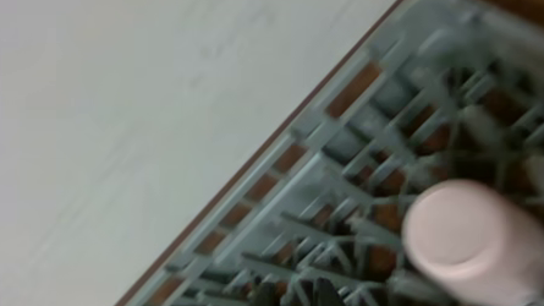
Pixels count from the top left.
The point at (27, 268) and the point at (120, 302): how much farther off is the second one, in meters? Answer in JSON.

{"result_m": 0.094}

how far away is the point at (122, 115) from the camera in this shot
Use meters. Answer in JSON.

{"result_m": 0.431}

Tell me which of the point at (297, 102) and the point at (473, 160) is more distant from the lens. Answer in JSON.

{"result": "point at (297, 102)"}

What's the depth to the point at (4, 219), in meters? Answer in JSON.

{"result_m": 0.457}

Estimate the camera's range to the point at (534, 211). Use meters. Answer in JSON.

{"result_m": 0.273}

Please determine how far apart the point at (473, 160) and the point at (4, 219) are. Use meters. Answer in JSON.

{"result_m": 0.494}

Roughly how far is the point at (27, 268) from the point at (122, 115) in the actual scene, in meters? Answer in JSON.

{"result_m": 0.257}

